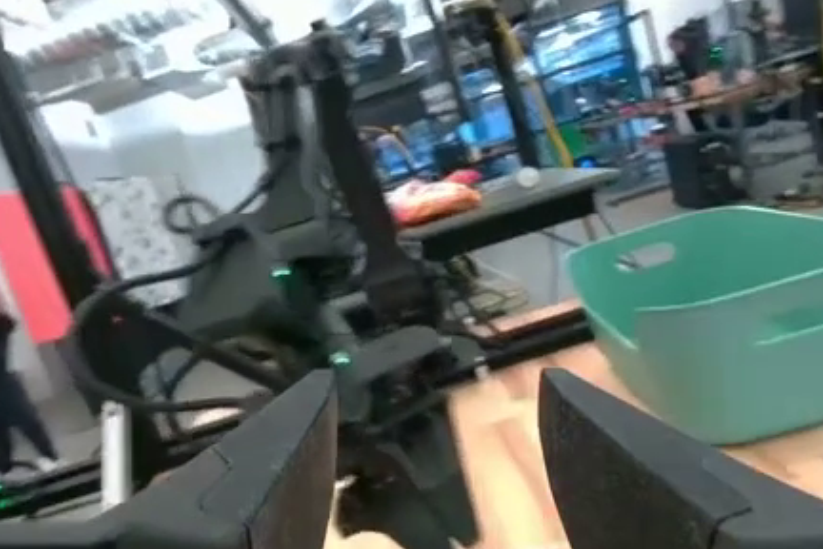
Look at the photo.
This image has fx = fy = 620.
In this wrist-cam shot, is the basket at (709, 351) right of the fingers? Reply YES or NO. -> YES
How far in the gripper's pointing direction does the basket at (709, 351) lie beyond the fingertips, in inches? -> approximately 11.0 in
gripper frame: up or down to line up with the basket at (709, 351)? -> down
